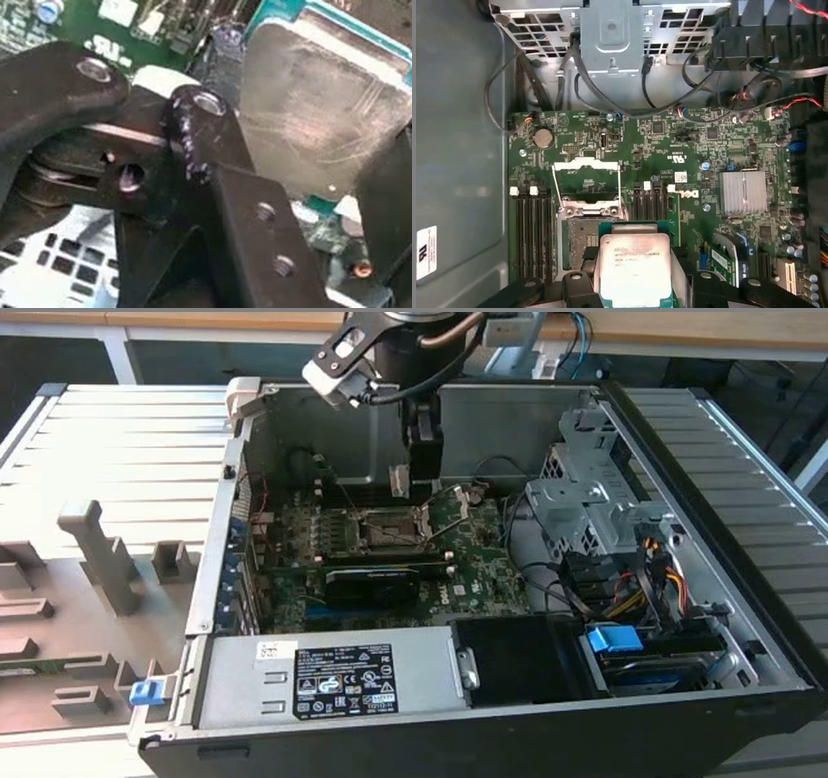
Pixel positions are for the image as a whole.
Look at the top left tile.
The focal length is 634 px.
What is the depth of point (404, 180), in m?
0.14
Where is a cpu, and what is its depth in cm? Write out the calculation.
Position in the image: (322, 96)
Edges: (244, 62), (388, 142)
Apparent span = sqrt((388 - 244)^2 + (142 - 62)^2) = 165 px
Actual span: about 3.9 cm
Depth = focal length * actual span / apparent span = 634 * 3.9 / 165 = 15.0 cm
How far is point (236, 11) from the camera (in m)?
0.25
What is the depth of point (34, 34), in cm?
26.4
